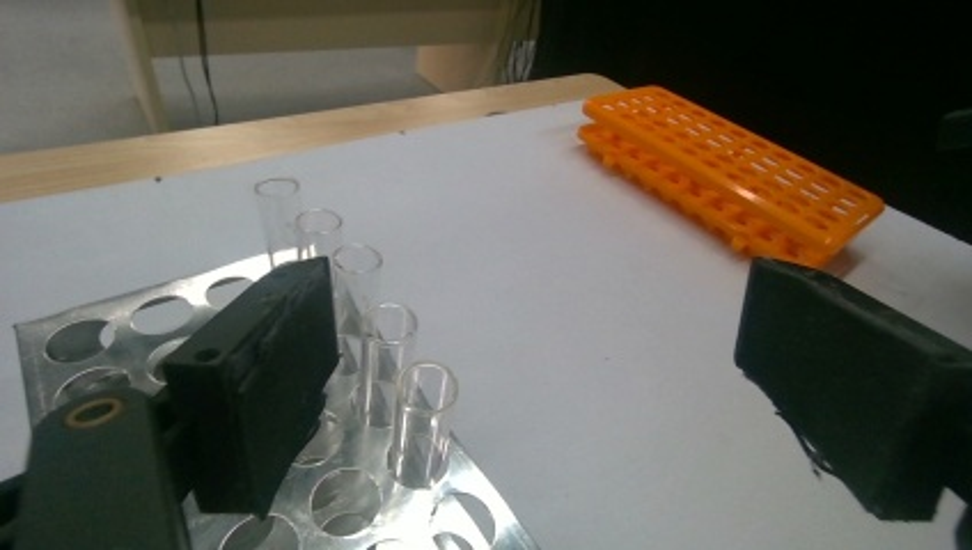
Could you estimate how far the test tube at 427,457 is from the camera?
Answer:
The camera is 15.1 cm from the test tube at 427,457.
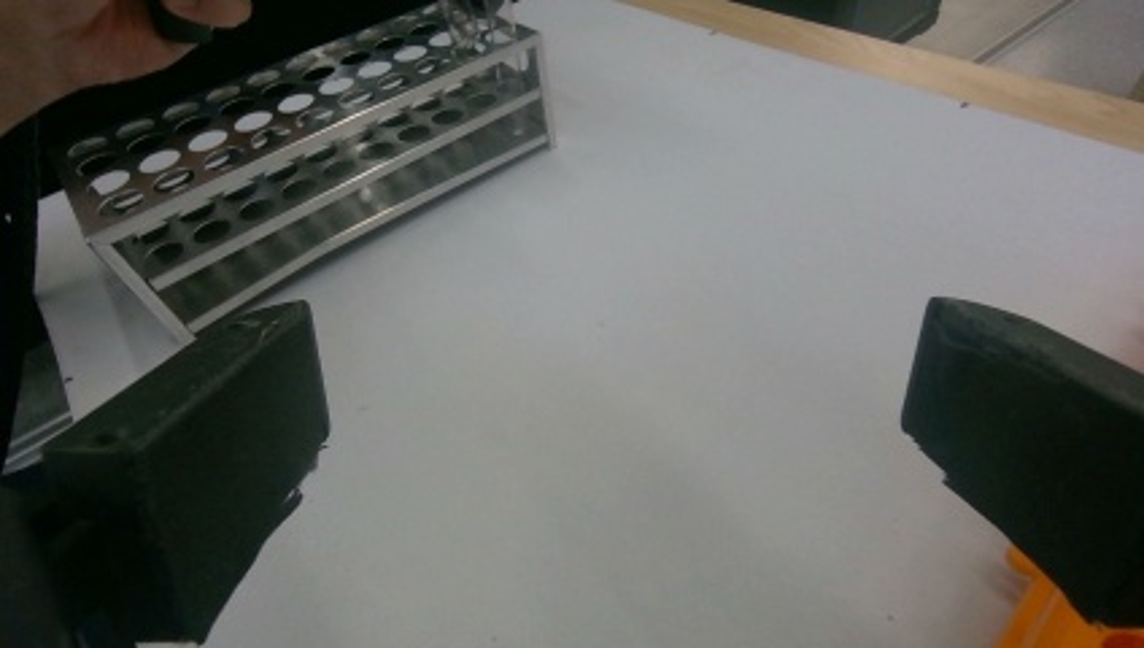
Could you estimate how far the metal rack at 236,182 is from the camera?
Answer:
The camera is 27.0 cm from the metal rack at 236,182.
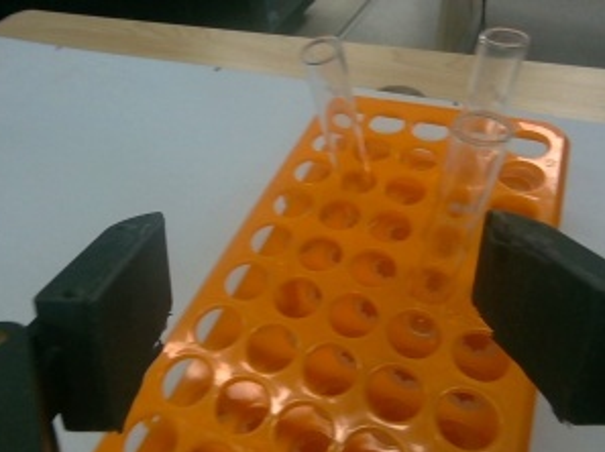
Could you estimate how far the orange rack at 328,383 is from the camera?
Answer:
The camera is 14.9 cm from the orange rack at 328,383.
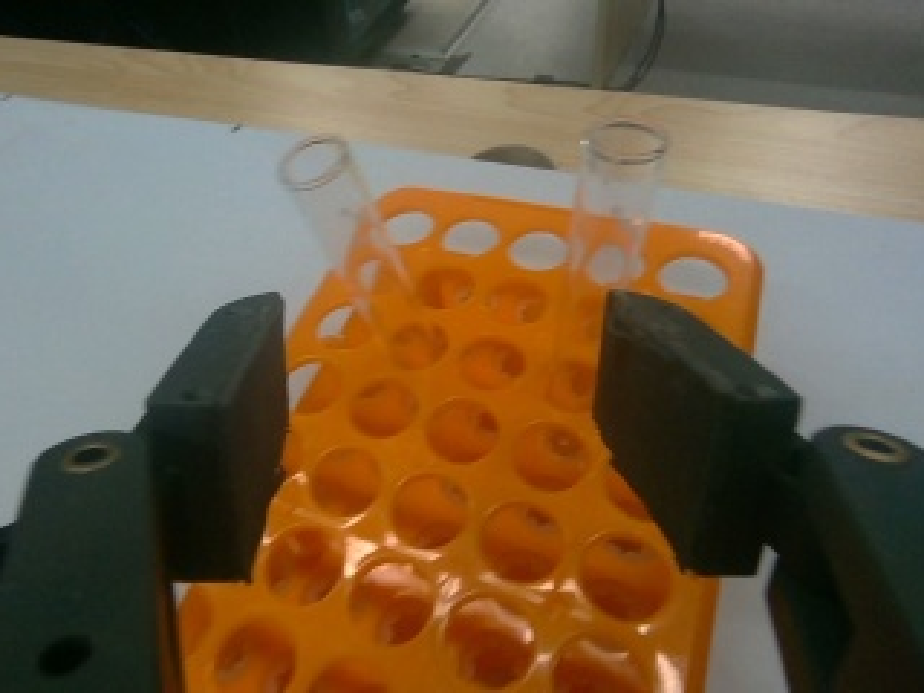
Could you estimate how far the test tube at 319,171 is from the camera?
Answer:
The camera is 12.9 cm from the test tube at 319,171.
